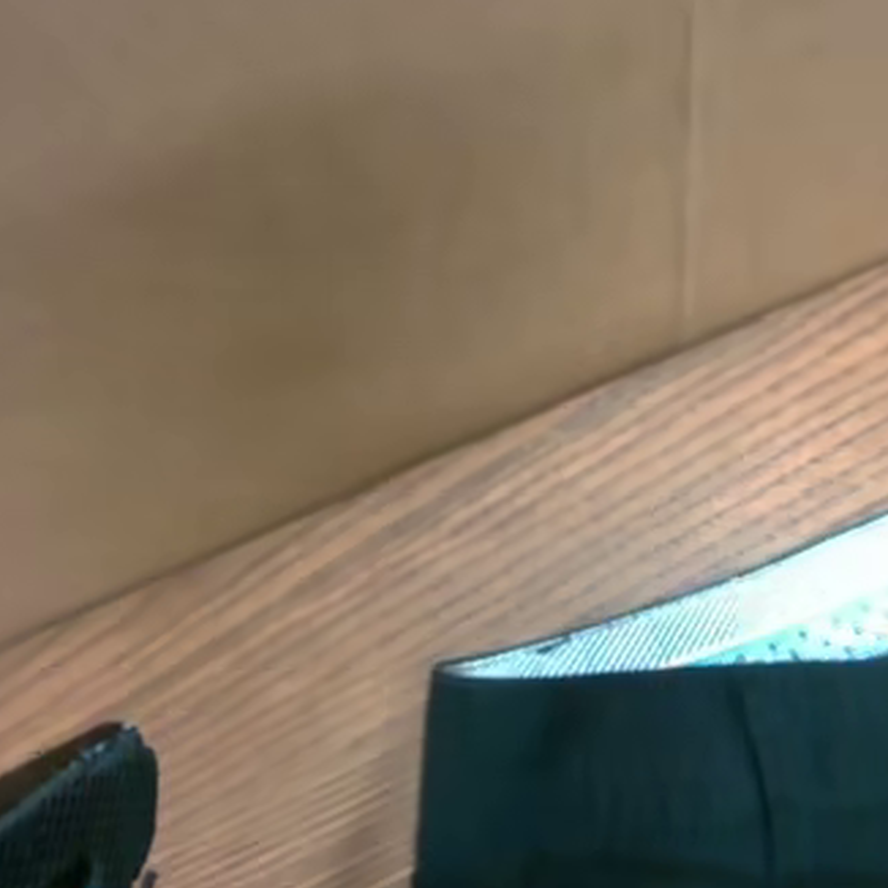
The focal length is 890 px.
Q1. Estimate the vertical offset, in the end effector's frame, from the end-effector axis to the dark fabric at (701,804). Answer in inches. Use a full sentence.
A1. The up/down offset of the dark fabric at (701,804) from the tool axis, in the gripper frame, is 4.8 in down.

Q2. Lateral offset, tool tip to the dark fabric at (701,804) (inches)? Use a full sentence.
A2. The side-to-side move that centers the gripper on the dark fabric at (701,804) is 1.5 in right.

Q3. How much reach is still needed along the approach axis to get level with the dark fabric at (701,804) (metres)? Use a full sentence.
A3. Moving straight along its axis, the tool tip reaches the level of the dark fabric at (701,804) after 0.109 m.

